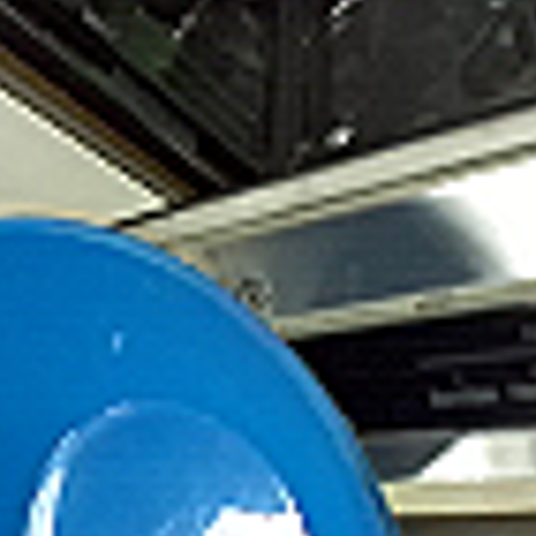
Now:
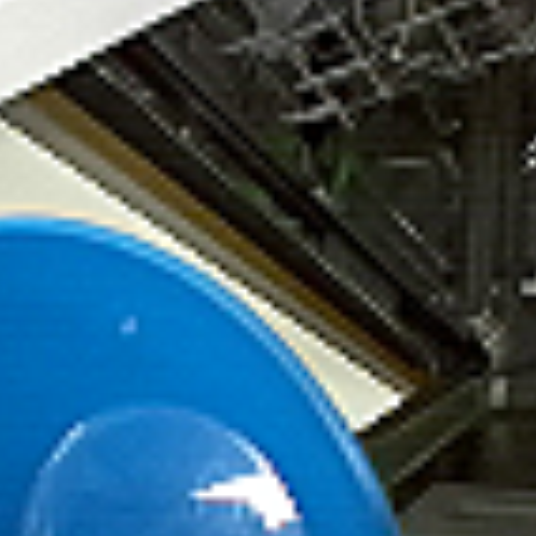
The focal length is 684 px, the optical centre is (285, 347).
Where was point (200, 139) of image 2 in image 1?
out of view
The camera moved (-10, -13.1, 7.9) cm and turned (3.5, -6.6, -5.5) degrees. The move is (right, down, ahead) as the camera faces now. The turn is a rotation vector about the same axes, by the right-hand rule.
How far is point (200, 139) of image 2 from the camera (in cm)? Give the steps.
Match in image 1: out of view, so can't triangulate
Estimated depth ~ 44.5 cm
